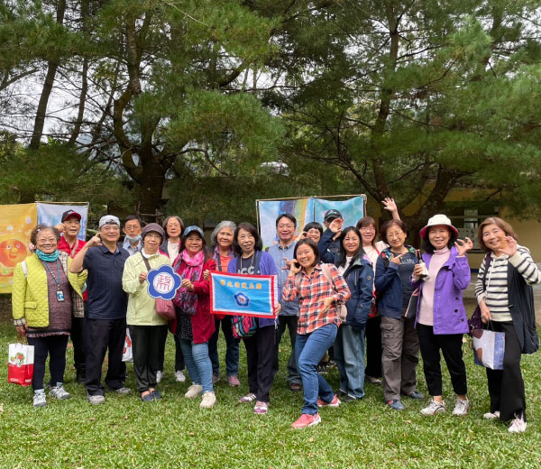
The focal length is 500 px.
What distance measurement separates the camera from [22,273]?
4.29 meters

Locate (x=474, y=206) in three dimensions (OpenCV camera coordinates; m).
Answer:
(5.63, -0.78, 13.69)

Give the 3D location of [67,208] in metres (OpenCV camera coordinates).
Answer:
(-2.92, -0.37, 7.13)

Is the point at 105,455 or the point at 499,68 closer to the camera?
the point at 105,455

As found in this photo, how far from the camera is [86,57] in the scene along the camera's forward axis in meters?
7.31

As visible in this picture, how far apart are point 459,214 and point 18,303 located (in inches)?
611

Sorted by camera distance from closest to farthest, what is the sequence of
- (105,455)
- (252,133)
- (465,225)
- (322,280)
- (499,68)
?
1. (105,455)
2. (322,280)
3. (252,133)
4. (499,68)
5. (465,225)

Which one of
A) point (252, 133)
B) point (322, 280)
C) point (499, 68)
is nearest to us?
point (322, 280)

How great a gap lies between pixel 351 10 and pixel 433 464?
7846mm

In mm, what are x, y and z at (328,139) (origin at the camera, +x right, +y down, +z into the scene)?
(1146, -1875, 9781)

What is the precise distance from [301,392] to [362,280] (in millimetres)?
1254

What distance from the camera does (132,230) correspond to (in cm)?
523

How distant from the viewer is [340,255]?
4586mm

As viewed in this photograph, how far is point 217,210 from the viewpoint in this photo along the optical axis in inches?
315

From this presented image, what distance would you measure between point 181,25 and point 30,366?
15.4 ft

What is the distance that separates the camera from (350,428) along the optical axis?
3688 mm

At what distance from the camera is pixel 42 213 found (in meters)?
7.06

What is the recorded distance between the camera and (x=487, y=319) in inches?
147

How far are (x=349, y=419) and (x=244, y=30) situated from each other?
4.70 metres

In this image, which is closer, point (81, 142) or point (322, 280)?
point (322, 280)

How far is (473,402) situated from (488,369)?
619 millimetres

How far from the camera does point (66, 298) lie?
4.46 metres

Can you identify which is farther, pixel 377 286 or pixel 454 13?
pixel 454 13
